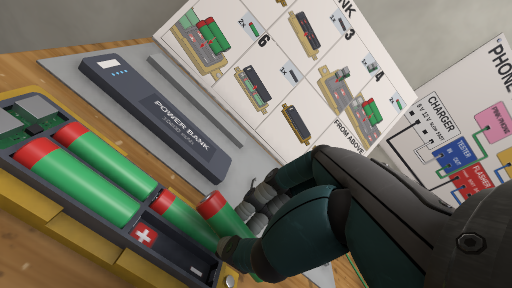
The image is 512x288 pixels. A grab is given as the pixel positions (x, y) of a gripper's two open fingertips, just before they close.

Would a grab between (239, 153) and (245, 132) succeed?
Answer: No

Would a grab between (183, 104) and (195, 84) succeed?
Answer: Yes

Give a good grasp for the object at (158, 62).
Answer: [[195, 115], [213, 101]]

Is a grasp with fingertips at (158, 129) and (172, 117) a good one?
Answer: No

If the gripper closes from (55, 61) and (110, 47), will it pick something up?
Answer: No

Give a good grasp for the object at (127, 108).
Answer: [[124, 130], [173, 99]]

